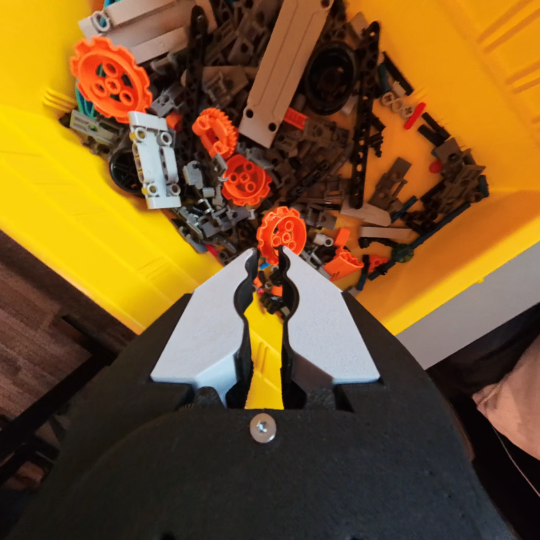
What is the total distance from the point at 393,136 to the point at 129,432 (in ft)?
0.680

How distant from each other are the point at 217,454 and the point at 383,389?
44 mm

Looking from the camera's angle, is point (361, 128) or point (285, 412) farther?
point (361, 128)

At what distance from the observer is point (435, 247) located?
0.166 metres

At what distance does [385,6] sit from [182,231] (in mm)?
181

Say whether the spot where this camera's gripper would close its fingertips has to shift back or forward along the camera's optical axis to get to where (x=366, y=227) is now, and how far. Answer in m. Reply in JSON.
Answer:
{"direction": "forward", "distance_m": 0.022}

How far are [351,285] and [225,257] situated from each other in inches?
4.45

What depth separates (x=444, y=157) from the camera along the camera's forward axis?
15.4 cm

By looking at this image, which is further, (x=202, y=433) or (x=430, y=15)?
(x=430, y=15)

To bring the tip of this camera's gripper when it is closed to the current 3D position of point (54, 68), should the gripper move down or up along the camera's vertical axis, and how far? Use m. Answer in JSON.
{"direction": "up", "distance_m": 0.114}

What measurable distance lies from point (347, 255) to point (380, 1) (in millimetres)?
145

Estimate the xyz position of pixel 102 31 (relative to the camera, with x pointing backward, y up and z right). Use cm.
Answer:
(-12.7, 13.3, -9.4)

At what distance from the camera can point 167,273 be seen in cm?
14.7

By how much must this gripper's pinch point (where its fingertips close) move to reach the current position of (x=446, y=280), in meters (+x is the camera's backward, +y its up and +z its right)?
(0.011, -0.021, 0.111)

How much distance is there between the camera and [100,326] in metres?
1.159

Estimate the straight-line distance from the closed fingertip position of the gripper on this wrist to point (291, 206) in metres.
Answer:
0.045

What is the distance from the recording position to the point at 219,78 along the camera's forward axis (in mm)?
139

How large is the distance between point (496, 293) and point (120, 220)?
0.973 feet

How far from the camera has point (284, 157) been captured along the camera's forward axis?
16.1 cm

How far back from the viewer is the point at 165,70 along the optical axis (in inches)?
5.61

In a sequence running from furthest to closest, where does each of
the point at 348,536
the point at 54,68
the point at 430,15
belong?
the point at 54,68, the point at 430,15, the point at 348,536

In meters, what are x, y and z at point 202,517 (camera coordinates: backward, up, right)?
(-0.039, -0.042, -0.012)

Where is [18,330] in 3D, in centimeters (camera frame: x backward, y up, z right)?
(-121.9, -32.8, -135.2)

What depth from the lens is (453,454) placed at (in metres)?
0.049

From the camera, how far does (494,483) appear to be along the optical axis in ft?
1.278

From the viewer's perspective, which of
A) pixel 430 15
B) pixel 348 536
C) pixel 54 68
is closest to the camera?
pixel 348 536

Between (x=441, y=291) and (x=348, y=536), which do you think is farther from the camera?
(x=441, y=291)
